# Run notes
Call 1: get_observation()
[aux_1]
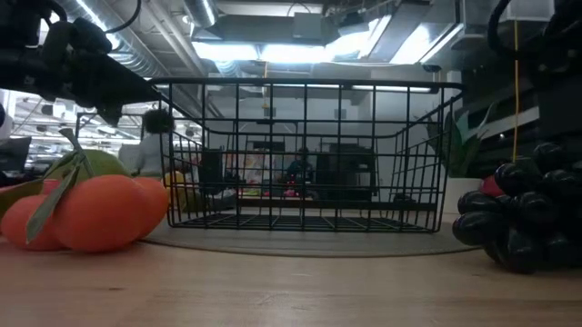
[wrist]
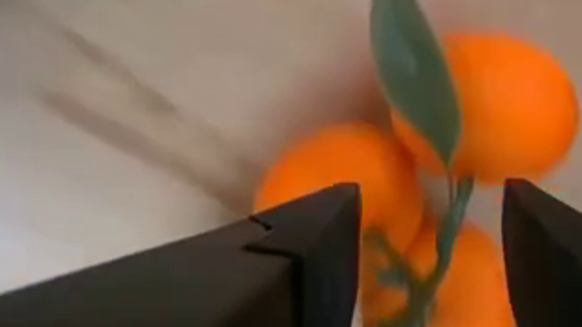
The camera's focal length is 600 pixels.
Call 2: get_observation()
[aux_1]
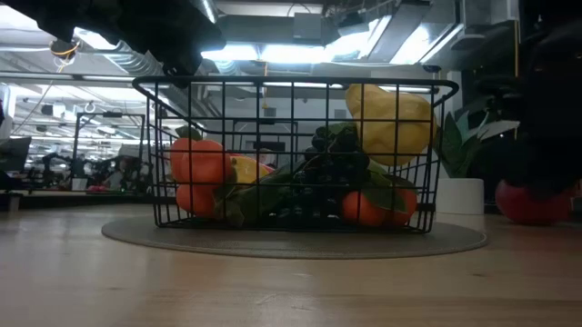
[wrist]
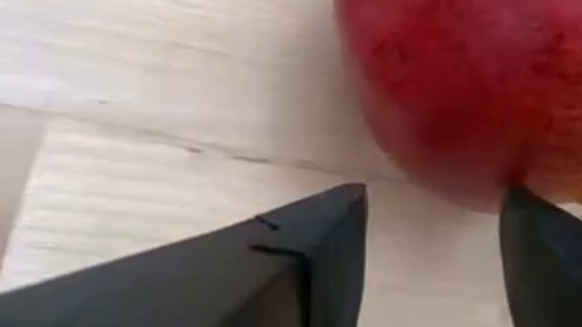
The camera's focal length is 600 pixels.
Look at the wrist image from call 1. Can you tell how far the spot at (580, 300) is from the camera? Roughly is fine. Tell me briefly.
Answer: The spot at (580, 300) is at a depth of 3in.
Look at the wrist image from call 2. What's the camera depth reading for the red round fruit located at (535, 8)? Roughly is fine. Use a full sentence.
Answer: The estimated depth of the red round fruit located at (535, 8) from the camera is 3in.
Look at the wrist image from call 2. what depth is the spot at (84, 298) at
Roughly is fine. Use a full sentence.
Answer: Relative to the camera, the spot at (84, 298) sits at a depth of 2in.
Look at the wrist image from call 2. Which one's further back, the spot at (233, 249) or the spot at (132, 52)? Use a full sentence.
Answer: Measured from the camera, the farther of the spot at (233, 249) and the spot at (132, 52) is the spot at (132, 52).
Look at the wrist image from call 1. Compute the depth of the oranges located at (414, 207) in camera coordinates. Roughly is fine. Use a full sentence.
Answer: The distance between the camera and the oranges located at (414, 207) comes out to 6in.
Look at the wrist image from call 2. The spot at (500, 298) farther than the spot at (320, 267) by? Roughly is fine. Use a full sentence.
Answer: The difference in camera distance, the spot at (500, 298) minus the spot at (320, 267), is 3in.
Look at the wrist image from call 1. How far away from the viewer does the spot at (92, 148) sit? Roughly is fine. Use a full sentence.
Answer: The distance between the camera and the spot at (92, 148) comes out to 6in.
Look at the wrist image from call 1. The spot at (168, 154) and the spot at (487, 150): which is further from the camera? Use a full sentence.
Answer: Measured from the camera, the farther of the spot at (168, 154) and the spot at (487, 150) is the spot at (168, 154).
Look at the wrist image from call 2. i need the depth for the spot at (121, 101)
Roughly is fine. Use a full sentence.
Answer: The distance from the camera to the spot at (121, 101) is 5in.
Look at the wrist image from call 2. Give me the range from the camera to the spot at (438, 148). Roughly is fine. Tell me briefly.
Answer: The depth of the spot at (438, 148) is 4in.
